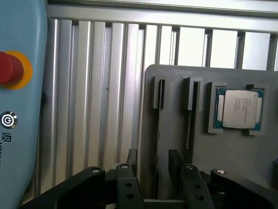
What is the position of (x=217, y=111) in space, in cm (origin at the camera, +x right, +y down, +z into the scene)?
(8.8, 0.6, 19.0)

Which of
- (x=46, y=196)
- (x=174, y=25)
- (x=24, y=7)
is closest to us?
(x=46, y=196)

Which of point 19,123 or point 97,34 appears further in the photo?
point 97,34

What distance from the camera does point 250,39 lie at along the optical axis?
0.671 feet

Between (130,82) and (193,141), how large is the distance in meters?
0.10

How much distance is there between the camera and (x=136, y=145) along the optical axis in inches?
8.37

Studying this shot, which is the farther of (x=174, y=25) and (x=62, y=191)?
(x=174, y=25)

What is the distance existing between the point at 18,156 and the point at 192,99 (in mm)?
187

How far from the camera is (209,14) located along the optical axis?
0.679 ft

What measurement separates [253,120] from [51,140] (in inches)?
9.42

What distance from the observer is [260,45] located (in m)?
0.20

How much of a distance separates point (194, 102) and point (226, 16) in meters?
0.12

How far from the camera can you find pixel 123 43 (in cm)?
20.6

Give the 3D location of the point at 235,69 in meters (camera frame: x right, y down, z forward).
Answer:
(0.113, -0.043, 0.199)

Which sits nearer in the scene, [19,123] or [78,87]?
[19,123]

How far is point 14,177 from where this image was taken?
17.3 centimetres

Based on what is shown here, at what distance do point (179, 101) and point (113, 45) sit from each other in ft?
0.34

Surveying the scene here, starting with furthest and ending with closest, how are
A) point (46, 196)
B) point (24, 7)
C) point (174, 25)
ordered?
point (174, 25) > point (24, 7) > point (46, 196)

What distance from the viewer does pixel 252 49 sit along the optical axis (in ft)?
0.67

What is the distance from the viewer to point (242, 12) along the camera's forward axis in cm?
20.4

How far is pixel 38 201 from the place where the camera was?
73 mm

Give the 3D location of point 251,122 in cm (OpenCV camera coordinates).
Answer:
(12.6, 1.7, 18.9)

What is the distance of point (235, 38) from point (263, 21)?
39mm
